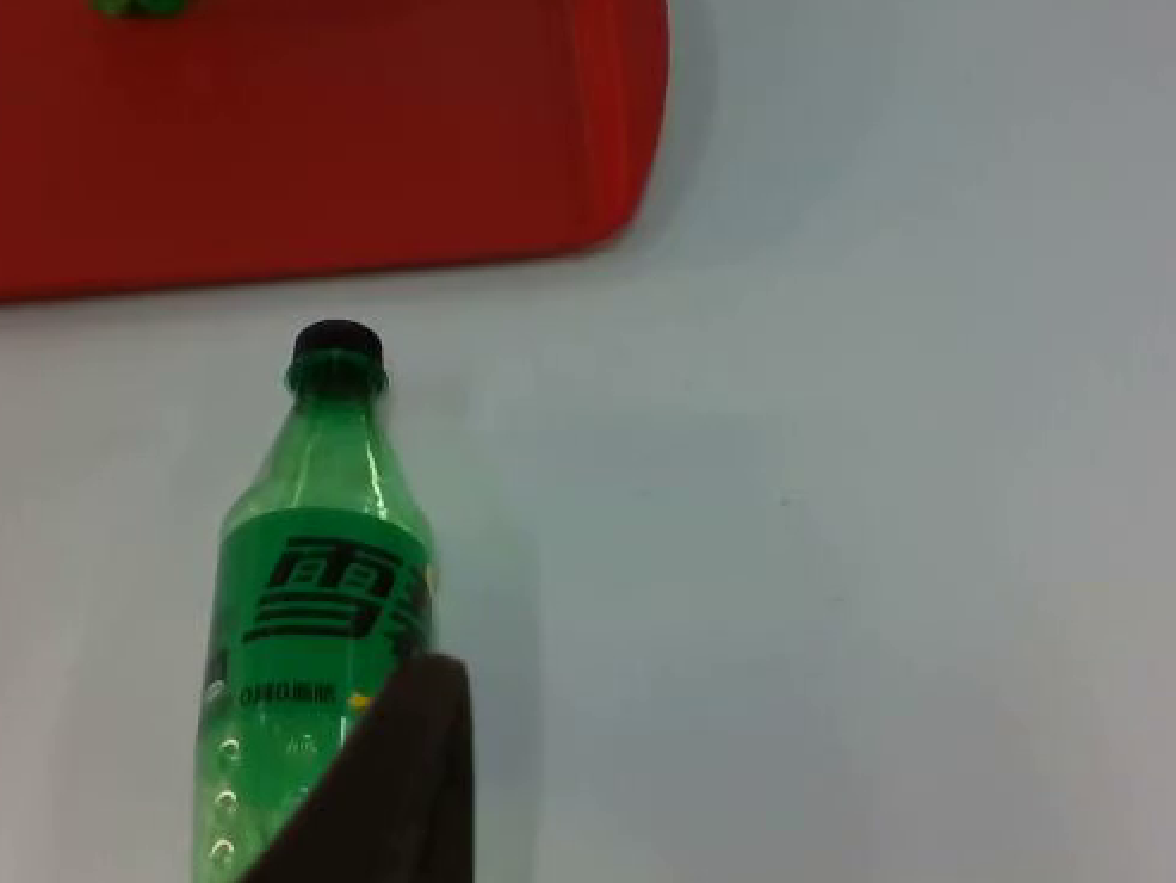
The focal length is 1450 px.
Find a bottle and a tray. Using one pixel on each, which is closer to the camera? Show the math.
Bottle: at (323, 595), depth ≈ 37.5 cm
Tray: at (418, 65), depth ≈ 59.7 cm
Depths: 37.5 < 59.7
Closer to the camera: bottle
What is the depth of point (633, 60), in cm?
57.4
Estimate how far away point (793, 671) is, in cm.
42.0
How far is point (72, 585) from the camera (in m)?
0.45
